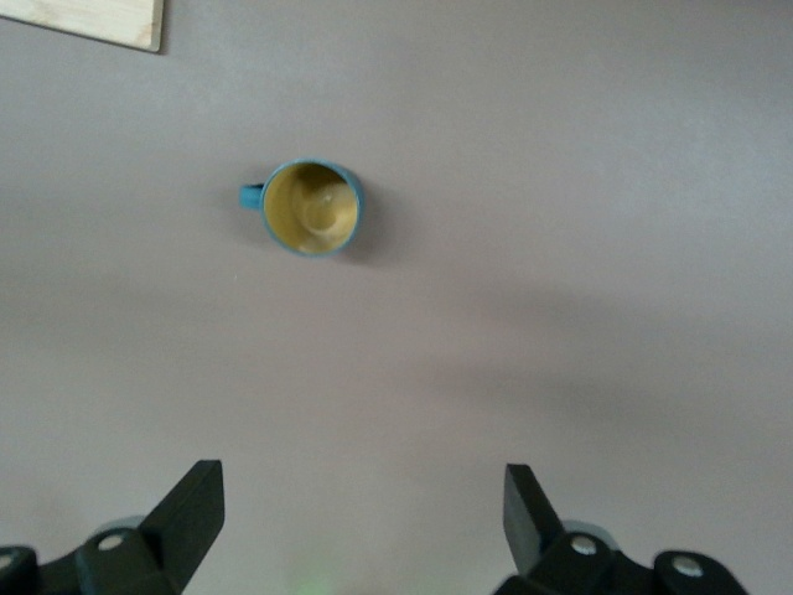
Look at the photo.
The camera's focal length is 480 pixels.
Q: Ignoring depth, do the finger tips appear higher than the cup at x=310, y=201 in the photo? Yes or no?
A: no
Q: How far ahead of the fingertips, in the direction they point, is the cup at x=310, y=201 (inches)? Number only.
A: 13.6
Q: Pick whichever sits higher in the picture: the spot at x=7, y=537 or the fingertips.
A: the fingertips
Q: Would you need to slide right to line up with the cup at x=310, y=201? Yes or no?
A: no
